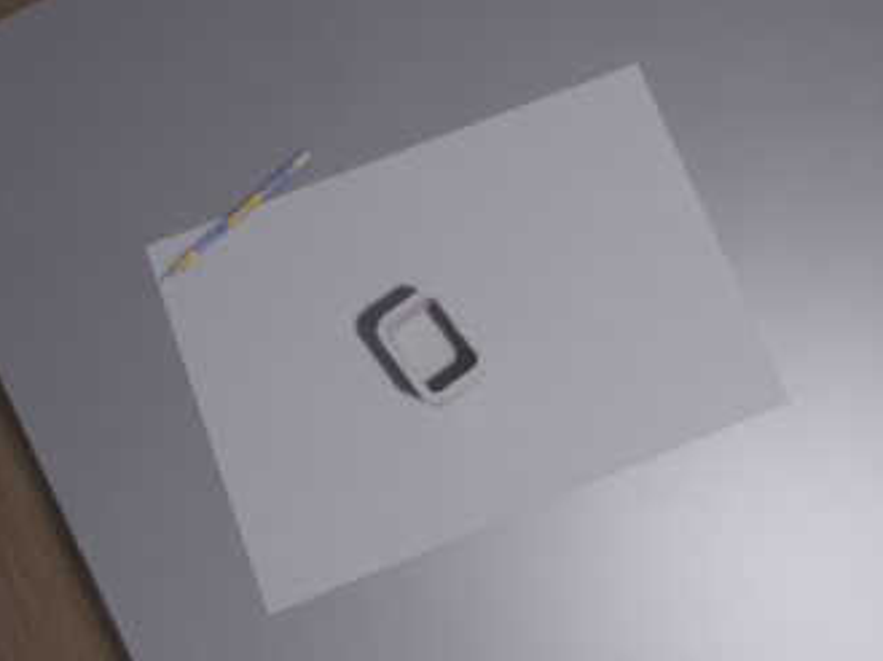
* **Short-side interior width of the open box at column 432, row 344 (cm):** 4.1 cm
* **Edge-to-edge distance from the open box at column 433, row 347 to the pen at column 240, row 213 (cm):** 14.0 cm
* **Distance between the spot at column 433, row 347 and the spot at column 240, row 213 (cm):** 18.0 cm
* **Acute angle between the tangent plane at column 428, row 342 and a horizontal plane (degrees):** 0°
